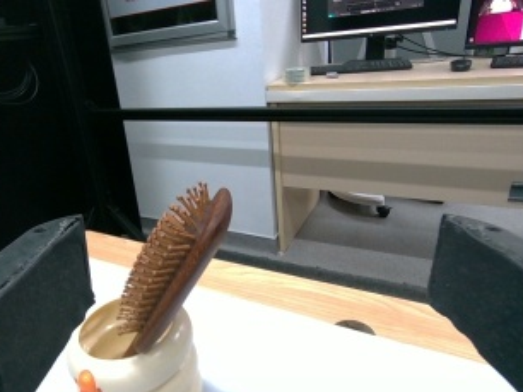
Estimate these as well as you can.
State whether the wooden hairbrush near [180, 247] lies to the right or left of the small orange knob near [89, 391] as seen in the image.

Right.

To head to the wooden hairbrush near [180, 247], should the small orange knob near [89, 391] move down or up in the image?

Up.

